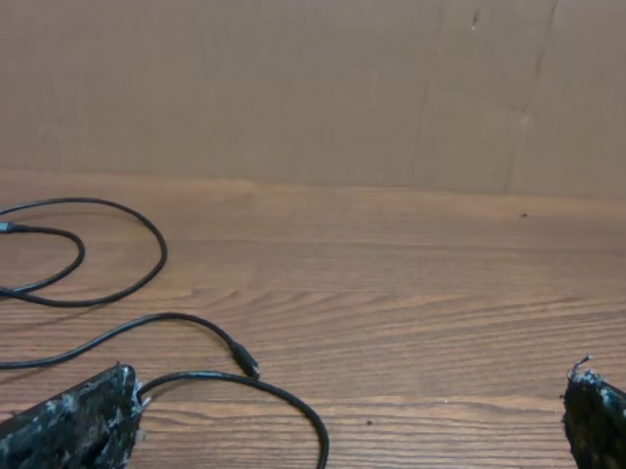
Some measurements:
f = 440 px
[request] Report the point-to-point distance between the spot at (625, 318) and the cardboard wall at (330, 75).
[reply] about 17 inches
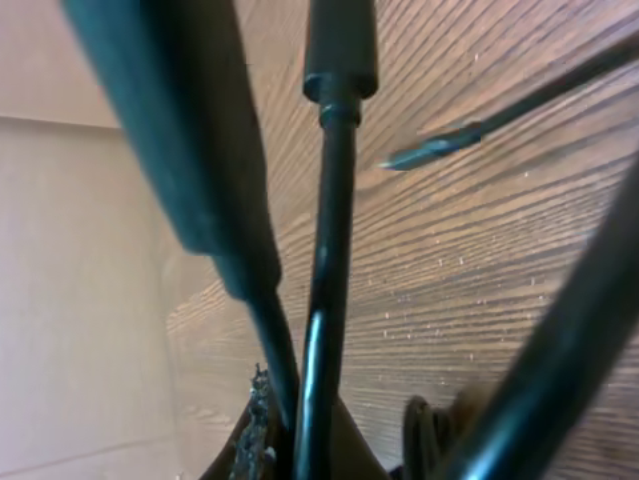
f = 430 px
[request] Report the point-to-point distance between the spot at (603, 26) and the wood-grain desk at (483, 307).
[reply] about 4 inches
